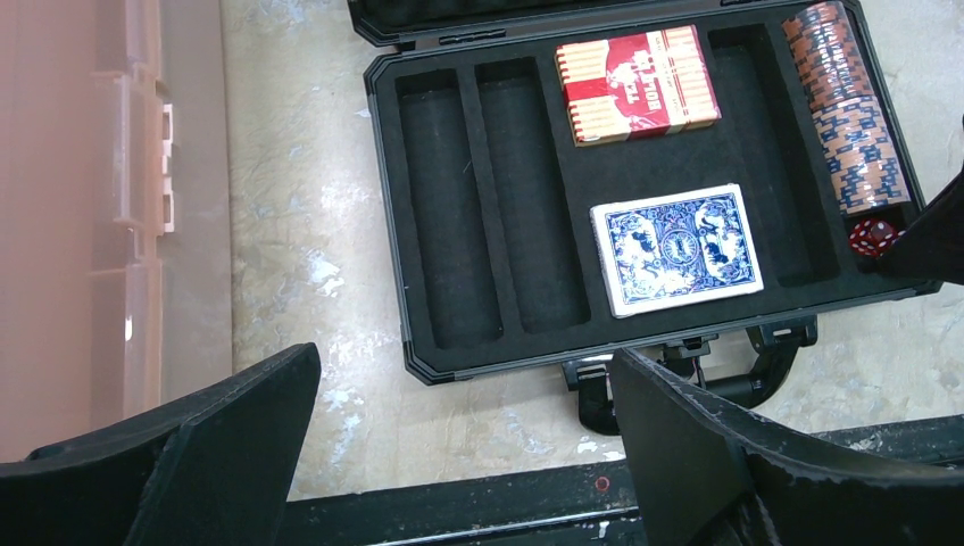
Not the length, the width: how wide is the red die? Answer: roughly 2.5cm
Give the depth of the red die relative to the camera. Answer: 30.1cm from the camera.
